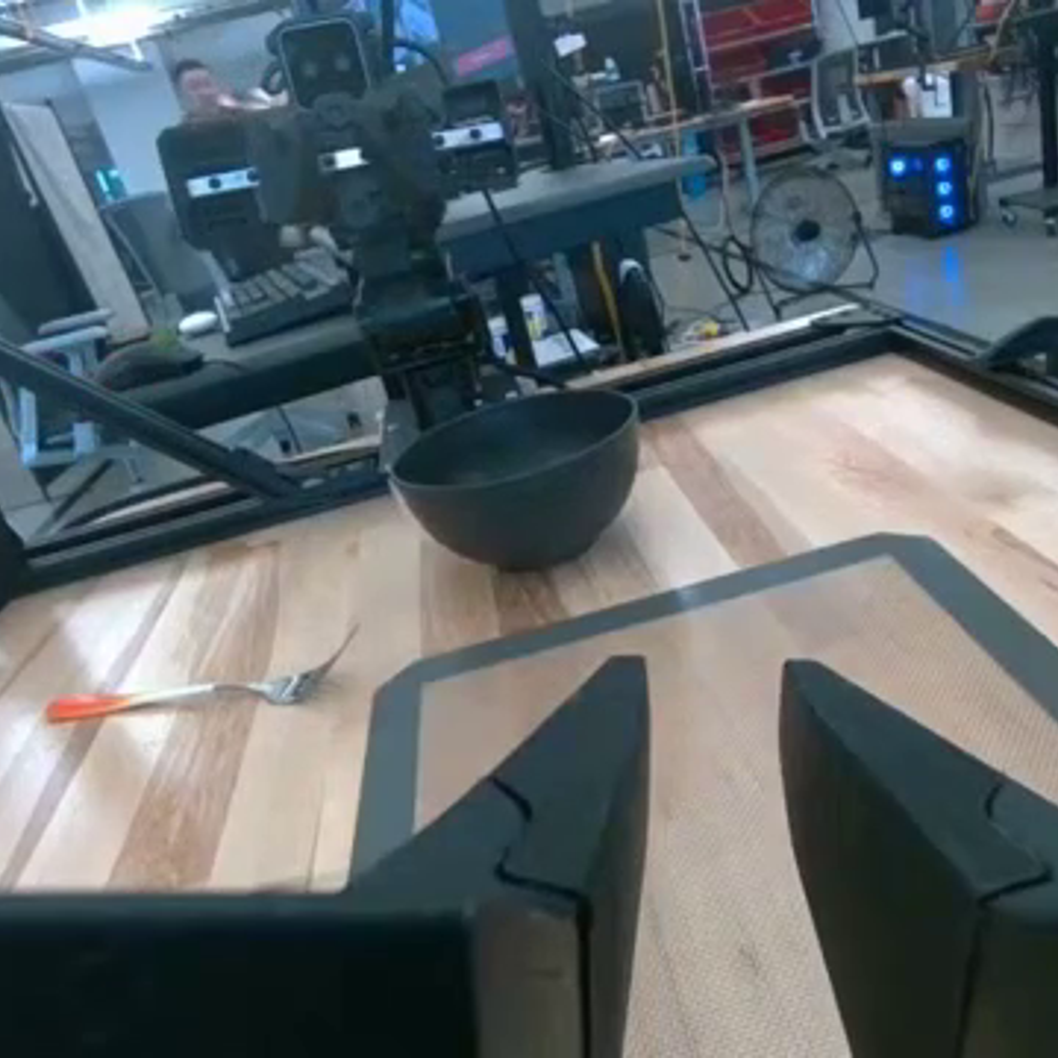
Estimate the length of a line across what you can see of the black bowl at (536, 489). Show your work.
Actual size ≈ 15.0 cm
Edge pixels: (392, 480), (633, 480)
Size in the image = 633 - 392 = 241 px
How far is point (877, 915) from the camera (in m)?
0.076
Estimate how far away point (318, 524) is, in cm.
72.5
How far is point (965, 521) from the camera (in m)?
0.514
